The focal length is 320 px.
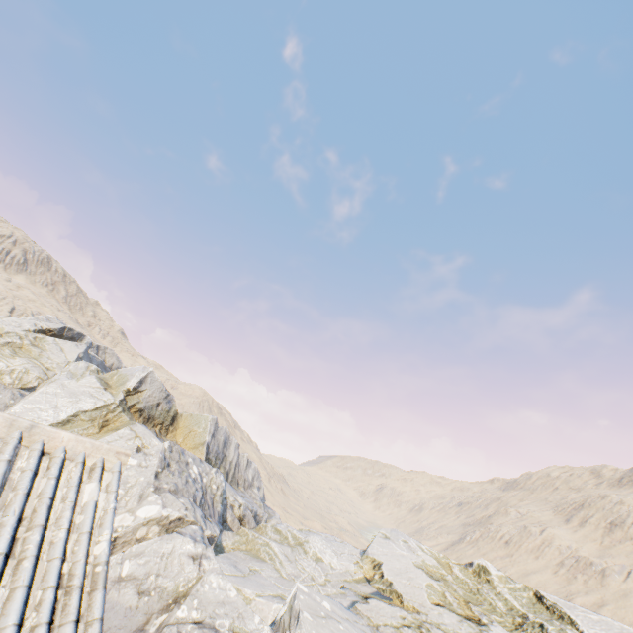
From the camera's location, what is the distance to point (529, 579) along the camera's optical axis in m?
49.0

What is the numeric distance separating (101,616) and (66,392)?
2344cm

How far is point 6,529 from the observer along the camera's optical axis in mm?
2209

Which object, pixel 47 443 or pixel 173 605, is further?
pixel 173 605

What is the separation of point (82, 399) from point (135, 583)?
48.1ft

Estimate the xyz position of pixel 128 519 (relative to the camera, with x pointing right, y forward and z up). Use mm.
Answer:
(-6916, 11617, -7460)

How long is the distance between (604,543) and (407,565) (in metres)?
67.1

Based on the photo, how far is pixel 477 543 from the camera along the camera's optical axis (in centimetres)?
6538

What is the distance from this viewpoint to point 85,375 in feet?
74.7

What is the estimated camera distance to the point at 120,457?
326 cm

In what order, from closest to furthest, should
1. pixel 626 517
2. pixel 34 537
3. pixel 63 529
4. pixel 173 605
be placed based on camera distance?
pixel 34 537, pixel 63 529, pixel 173 605, pixel 626 517

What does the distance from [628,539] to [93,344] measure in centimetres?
8782

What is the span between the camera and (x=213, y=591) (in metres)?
9.48

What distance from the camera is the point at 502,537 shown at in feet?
209

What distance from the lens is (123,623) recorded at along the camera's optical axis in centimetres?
878

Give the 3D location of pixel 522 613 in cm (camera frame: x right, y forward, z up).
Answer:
(806, 1238, -1162)

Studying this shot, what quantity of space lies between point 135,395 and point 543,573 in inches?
2594

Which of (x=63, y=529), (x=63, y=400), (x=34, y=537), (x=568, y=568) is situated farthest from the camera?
(x=568, y=568)

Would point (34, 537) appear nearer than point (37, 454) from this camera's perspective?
Yes

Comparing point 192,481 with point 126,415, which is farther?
point 126,415

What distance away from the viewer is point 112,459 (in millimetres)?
3195

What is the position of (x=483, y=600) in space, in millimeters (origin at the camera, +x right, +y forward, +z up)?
(6985, 13266, -11918)

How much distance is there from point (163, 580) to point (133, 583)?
0.89 meters
